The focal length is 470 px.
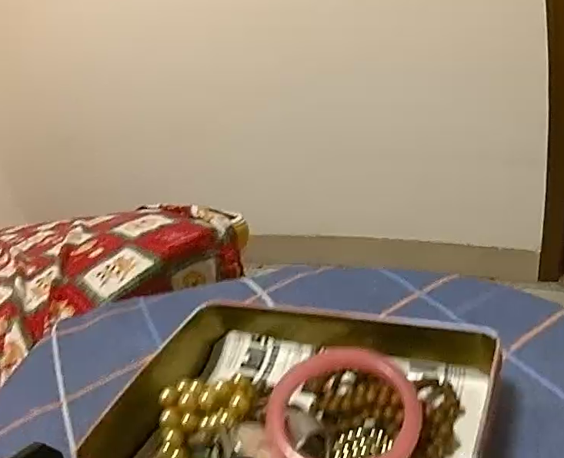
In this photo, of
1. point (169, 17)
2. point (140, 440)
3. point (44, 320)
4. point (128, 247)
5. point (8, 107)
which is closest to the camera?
point (140, 440)

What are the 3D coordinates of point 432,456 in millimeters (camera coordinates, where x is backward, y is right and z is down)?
(-204, 73, 111)

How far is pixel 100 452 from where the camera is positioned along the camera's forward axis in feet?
0.751

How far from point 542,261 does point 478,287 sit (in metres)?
1.148

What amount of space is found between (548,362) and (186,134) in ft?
4.953

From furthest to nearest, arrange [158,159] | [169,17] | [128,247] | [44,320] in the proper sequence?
1. [158,159]
2. [169,17]
3. [128,247]
4. [44,320]

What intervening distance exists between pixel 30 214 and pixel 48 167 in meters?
0.376

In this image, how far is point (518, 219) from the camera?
4.141 feet

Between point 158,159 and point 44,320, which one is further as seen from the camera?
point 158,159

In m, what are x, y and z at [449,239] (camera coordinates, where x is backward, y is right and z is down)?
(-1.390, 0.510, 0.019)

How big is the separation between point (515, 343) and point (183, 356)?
0.707ft

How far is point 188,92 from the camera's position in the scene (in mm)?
1527

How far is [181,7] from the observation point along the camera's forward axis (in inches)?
54.87

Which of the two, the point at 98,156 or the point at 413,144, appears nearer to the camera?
the point at 413,144

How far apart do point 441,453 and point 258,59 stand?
1341 mm

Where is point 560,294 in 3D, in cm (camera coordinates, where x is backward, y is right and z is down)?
(-121.8, 82.2, 16.0)

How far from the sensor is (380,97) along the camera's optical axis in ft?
4.205

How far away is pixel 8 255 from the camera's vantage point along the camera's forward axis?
71.0 centimetres

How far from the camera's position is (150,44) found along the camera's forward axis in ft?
4.906

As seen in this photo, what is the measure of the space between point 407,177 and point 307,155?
0.314 m

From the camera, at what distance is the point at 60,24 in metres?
1.595

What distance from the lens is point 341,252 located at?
5.196 ft

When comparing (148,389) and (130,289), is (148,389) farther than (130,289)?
No
